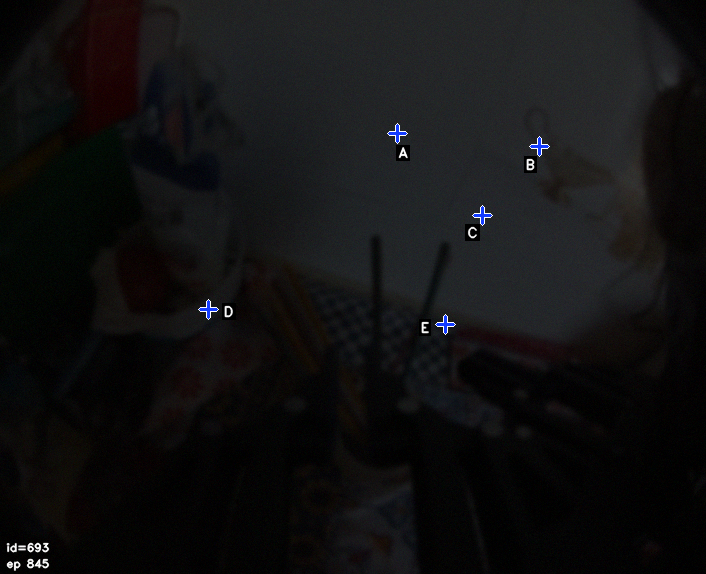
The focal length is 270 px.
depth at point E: 37.7 centimeters
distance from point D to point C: 30.6 centimeters
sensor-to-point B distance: 18.9 centimeters
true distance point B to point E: 27.1 centimeters
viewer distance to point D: 25.3 centimeters
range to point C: 26.2 centimeters
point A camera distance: 22.5 centimeters
